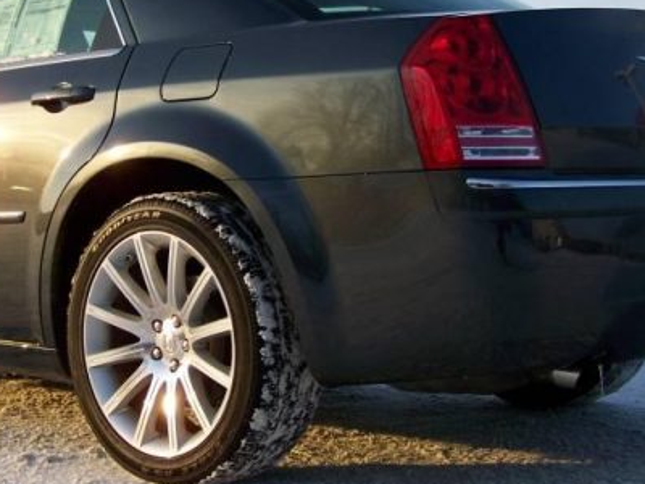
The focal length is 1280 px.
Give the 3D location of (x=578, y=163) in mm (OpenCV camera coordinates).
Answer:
(571, -177, 2923)

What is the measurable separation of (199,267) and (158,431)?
432mm

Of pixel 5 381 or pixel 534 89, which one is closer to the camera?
pixel 534 89

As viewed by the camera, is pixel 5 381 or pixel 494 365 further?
pixel 5 381

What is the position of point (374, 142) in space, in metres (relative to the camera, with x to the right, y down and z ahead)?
(0.12, -0.22, 2.88)

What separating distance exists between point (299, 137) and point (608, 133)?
2.33 ft

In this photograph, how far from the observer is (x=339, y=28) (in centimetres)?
303

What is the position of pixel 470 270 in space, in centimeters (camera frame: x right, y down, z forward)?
(32, 6, 279)

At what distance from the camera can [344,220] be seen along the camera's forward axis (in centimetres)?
292

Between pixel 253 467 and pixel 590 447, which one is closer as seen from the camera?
pixel 253 467

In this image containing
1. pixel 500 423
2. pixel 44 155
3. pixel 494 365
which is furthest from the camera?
pixel 500 423

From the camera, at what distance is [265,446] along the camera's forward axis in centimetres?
305

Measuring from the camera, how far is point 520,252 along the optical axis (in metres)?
2.78

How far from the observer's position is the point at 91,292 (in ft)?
11.0

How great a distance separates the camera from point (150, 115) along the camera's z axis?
328 cm

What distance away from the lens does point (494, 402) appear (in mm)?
4502

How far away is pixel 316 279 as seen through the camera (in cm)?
295

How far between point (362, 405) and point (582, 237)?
1.70 metres

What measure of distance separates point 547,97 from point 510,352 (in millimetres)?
580

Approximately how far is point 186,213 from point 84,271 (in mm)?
387

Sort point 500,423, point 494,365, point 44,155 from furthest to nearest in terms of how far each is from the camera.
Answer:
1. point 500,423
2. point 44,155
3. point 494,365

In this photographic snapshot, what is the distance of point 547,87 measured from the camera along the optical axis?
293 cm

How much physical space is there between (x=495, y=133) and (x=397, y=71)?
257mm
